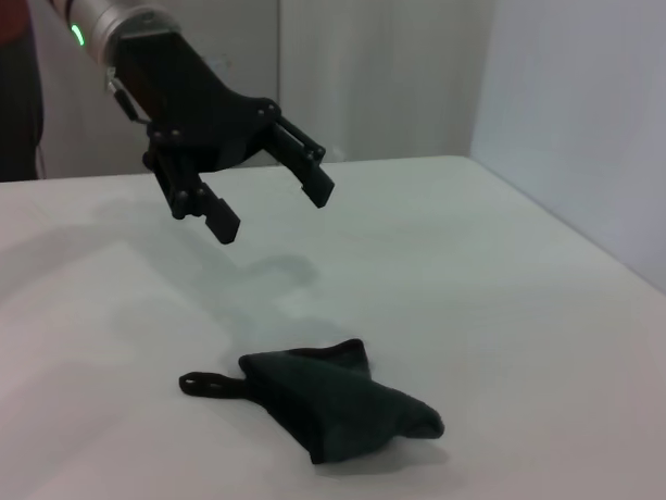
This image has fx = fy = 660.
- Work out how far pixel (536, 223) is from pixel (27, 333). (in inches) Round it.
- 19 inches.
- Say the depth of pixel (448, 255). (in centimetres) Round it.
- 61 centimetres.
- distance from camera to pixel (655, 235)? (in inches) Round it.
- 23 inches.
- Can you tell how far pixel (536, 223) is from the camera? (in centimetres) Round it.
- 68 centimetres.
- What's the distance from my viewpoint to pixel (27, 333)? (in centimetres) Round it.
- 47 centimetres.
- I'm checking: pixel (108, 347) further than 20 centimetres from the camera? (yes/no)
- Yes.
